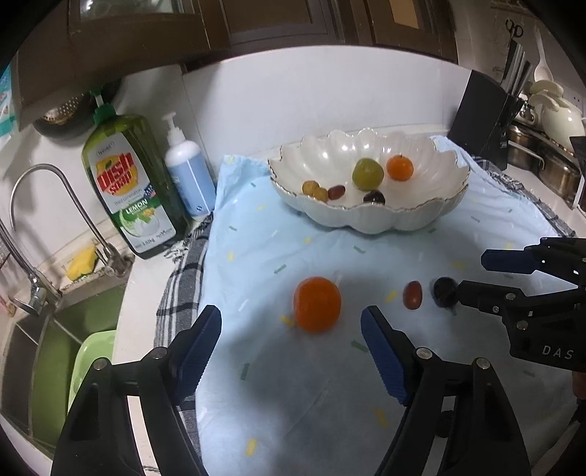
How broad is the loose orange seen at (317, 308)? A rough figure will do.
Answer:
It measures about 4 cm.
Please determine how far apart the blue cloth seen at (366, 385) and the loose orange seen at (317, 308) are. A rough figure will do.
Answer:
Straight line: 7 cm.
